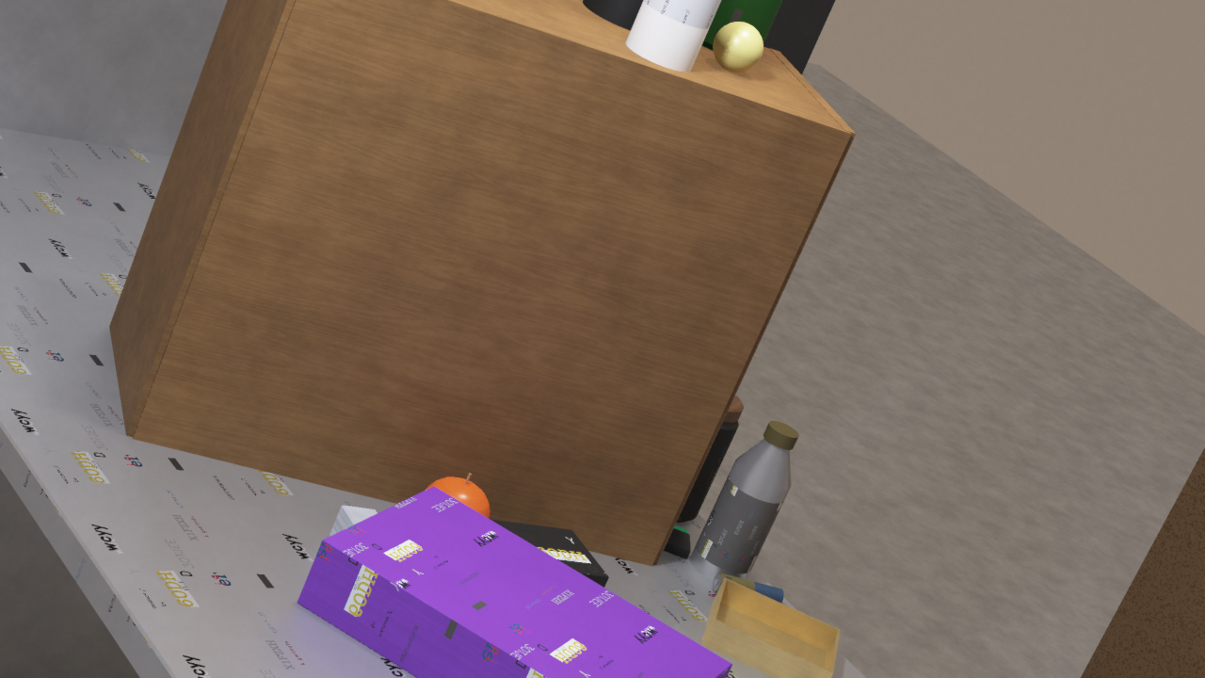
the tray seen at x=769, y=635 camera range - 2.19 meters
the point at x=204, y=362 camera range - 2.03 meters
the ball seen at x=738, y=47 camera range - 2.09 meters
